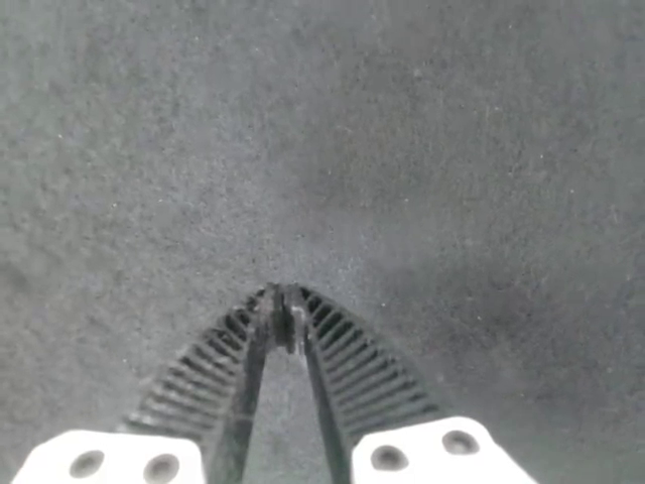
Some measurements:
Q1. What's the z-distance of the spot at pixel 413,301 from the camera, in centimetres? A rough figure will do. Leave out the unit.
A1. 16

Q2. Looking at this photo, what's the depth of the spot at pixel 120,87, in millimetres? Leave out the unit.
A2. 146

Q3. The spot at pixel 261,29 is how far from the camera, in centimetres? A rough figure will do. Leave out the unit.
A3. 14

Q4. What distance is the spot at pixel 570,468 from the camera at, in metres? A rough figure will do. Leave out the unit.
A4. 0.17

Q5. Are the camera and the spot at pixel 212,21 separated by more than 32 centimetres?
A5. No

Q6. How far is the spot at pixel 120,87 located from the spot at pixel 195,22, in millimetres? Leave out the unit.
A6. 31

